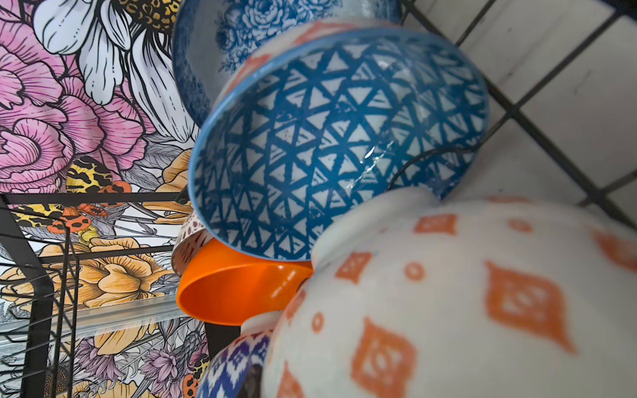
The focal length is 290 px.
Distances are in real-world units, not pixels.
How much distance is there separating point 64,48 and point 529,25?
31.7cm

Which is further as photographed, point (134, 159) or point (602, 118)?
point (134, 159)

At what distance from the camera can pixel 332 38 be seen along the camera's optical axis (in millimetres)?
77

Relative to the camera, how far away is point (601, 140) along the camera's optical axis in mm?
106

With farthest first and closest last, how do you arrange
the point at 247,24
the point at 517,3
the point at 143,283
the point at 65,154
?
1. the point at 143,283
2. the point at 65,154
3. the point at 247,24
4. the point at 517,3

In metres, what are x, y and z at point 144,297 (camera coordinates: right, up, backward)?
(-0.392, -0.208, -0.605)

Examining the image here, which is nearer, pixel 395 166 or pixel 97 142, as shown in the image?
pixel 395 166

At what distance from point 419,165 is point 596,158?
0.198 ft

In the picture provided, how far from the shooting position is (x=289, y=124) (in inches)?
5.45

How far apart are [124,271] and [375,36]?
1.959ft

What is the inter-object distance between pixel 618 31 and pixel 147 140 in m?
0.37

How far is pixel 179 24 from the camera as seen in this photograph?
0.13 meters

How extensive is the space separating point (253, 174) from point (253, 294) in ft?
0.46

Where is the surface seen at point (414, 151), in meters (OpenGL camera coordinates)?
(0.046, 0.021, -0.148)

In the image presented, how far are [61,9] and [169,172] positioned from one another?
190 mm

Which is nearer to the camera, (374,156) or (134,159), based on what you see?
(374,156)

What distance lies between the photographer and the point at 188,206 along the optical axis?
1.436ft

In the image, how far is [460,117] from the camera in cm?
12.0

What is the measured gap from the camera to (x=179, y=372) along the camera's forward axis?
58.8 cm

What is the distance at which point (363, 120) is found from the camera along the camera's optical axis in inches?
5.90

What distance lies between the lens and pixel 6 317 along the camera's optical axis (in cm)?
46.8

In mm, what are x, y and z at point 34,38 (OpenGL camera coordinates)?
(-225, 120, -217)

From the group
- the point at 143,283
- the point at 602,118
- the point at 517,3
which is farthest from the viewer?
the point at 143,283
